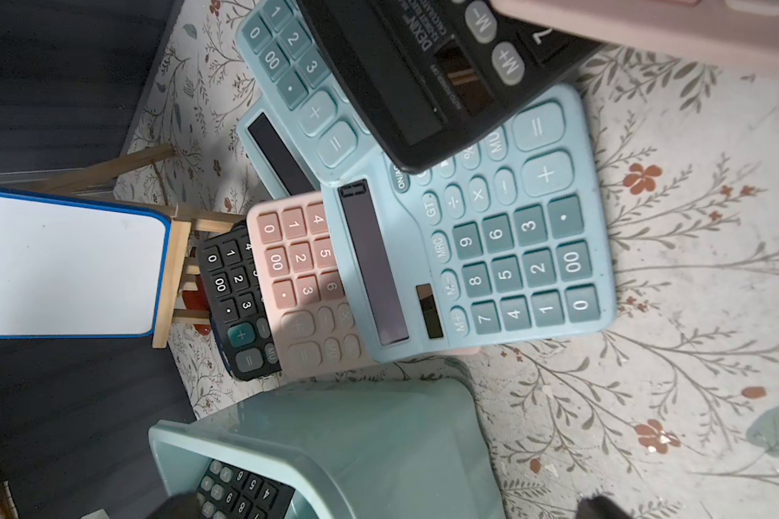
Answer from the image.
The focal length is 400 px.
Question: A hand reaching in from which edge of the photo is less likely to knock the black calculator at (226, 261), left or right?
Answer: right

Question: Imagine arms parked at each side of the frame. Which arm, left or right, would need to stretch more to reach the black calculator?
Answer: right

